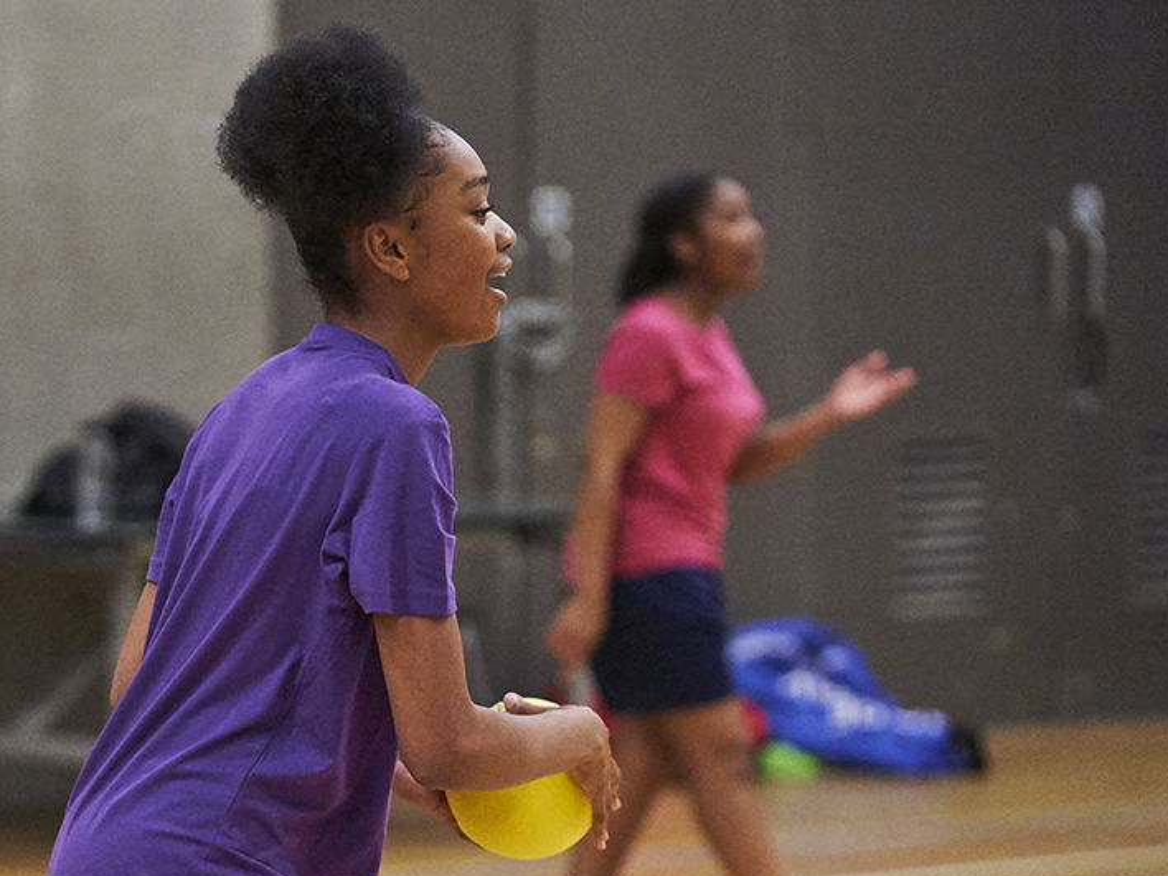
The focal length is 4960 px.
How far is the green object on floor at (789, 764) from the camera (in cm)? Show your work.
Endpoints: (755, 762), (821, 762)
Real size ≈ 24.7 cm
Size in pixels = 821 - 755 = 66 px
Distance = focal length * real size / size in pixels = 4960 * 24.7 / 66 = 1856.2 cm
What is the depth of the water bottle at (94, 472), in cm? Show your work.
Endpoints: (95, 428), (93, 531)
Real size ≈ 31.8 cm
Size in pixels = sqrt((95 - 93)^2 + (531 - 428)^2) = 103 px
Distance = focal length * real size / size in pixels = 4960 * 31.8 / 103 = 1531.3 cm
